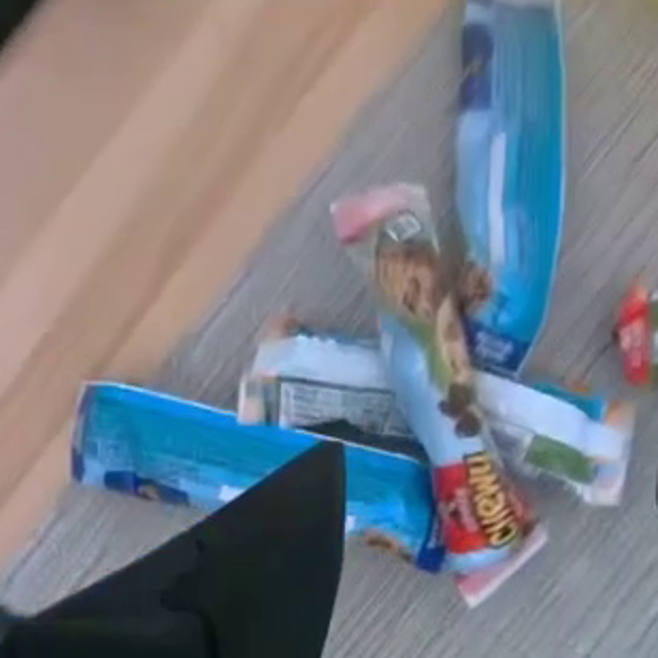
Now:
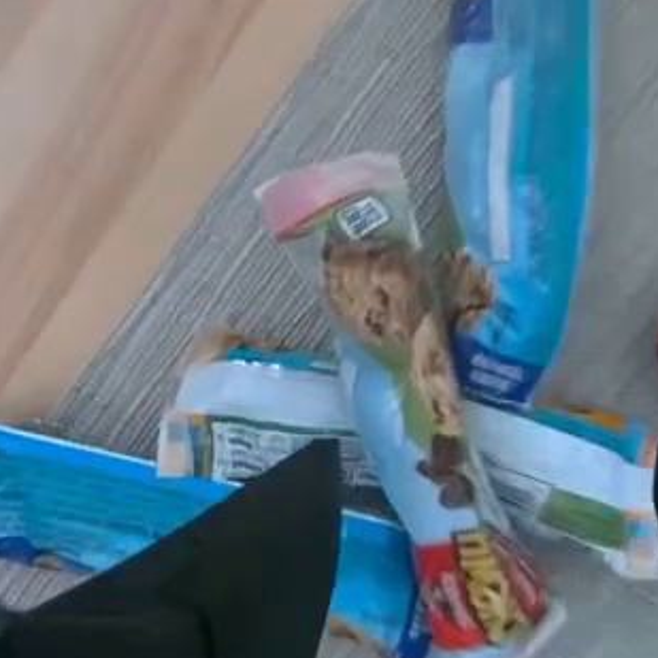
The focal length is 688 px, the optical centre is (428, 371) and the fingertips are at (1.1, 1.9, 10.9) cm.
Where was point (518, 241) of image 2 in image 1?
[510, 251]
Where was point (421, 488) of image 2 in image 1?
[441, 422]
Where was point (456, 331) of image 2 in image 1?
[466, 313]
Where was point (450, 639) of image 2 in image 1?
[460, 544]
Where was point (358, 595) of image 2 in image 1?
[391, 511]
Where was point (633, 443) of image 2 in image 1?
[597, 405]
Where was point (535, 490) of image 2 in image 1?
[522, 437]
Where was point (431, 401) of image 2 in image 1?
[449, 360]
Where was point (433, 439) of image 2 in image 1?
[450, 387]
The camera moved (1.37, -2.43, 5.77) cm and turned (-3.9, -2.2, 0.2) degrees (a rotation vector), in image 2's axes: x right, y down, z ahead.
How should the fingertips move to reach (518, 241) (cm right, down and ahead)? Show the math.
Same point in image 1: (510, 251)
Lens distortion: small
With the camera's turn undone = (510, 251) rotated by (3.9, 2.2, -0.2) degrees = (538, 201)
Shift in y = 201 - 241 = -40 px
Pixels from centre = 201 - 371 = -170 px
Depth = (focal length × move down - pixels from centre × move ahead) / shift = (688 × (-2.43) - (-170) × 5.77) / (-40) = (-1671.84 - (-980.9)) / (-40) = -690.94 / (-40) = 17.3 cm
Right of the camera = (x - centre x) × depth / focal length = (518 - 428) × 17.3 / 688 = 2.3 cm
Down from the camera = (y - centre y) × depth / focal length = (241 - 371) × 17.3 / 688 = -3.3 cm
Offset = (right, down, depth) - fingertips = (2.3, -3.3, 17.3) - (1.1, 1.9, 10.9) = (1.2, -5.2, 6.4) cm
Between the fingers? no
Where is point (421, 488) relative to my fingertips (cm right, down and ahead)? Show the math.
Same point in image 1: (441, 422)
Lens distortion: small
With the camera's turn undone = (441, 422) rotated by (3.9, 2.2, -0.2) degrees = (467, 375)
Shift in y = 375 - 488 = -113 px
Pixels from centre = 375 - 371 = 4 px
Depth = (focal length × move down - pixels from centre × move ahead) / shift = (688 × (-2.43) - 4 × 5.77) / (-113) = (-1671.84 - 23.08) / (-113) = -1694.92 / (-113) = 15.0 cm
Right of the camera = (x - centre x) × depth / focal length = (421 - 428) × 15.0 / 688 = -0.2 cm
Down from the camera = (y - centre y) × depth / focal length = (488 - 371) × 15.0 / 688 = 2.6 cm
Offset = (right, down, depth) - fingertips = (-0.2, 2.6, 15.0) - (1.1, 1.9, 10.9) = (-1.3, 0.7, 4.1) cm
Between the fingers? no
